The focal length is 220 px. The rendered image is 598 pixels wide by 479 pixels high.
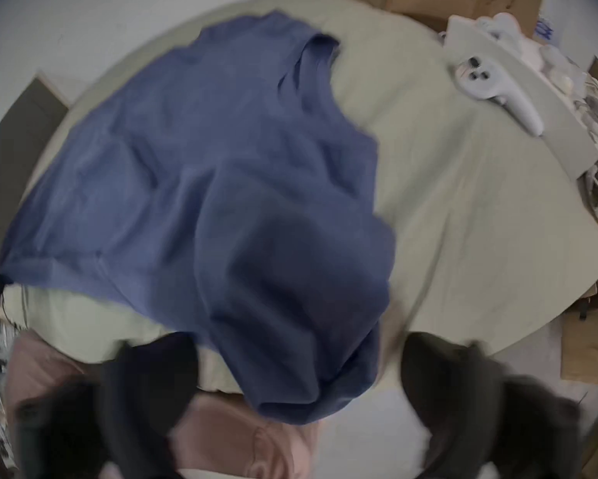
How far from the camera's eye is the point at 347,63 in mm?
189

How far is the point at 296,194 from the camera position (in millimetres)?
147

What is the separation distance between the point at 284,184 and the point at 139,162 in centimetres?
17.1

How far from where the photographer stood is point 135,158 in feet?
0.62

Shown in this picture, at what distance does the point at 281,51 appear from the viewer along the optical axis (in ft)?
0.66

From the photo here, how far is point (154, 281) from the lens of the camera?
0.15 m

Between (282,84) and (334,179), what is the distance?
0.434 feet

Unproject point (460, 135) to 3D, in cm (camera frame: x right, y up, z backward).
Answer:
(14.3, 9.2, -14.4)

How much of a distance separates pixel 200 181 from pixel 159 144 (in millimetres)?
93

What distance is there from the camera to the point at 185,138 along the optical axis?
185 millimetres

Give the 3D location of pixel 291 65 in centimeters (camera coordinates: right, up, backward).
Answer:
(-0.9, 19.4, -19.5)

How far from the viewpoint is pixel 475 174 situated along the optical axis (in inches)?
5.17

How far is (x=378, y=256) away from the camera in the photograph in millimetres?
132

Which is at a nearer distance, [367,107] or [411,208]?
[411,208]

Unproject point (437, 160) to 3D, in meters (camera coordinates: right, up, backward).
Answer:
(0.107, 0.060, -0.140)

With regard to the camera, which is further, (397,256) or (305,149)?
(305,149)

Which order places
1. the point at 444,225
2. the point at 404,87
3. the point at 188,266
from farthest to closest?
1. the point at 404,87
2. the point at 188,266
3. the point at 444,225

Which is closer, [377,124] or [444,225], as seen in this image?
[444,225]

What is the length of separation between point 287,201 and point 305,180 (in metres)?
0.02

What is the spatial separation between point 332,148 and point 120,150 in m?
0.25

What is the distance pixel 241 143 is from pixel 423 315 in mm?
189

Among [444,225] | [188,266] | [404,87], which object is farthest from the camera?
[404,87]

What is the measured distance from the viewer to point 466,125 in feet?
0.48
